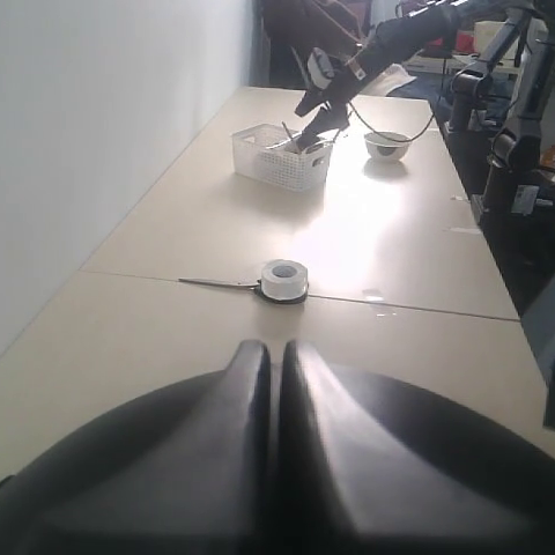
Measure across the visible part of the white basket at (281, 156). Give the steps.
True size ≈ 19.1 cm
Edge pixels: (231, 141), (327, 170)
Apparent size = √((327 - 231)² + (170 - 141)²) = 100 px
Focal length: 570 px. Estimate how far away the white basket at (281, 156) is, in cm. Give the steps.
Distance from the camera = focal length × true size / apparent size = 570 × 19.1 / 100 = 108.9 cm
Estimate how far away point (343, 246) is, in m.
0.884
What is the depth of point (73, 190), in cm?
71.1
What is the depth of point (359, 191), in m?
1.086
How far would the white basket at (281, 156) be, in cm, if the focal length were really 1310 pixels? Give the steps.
Distance from the camera = focal length × true size / apparent size = 1310 × 19.1 / 100 = 250.2 cm
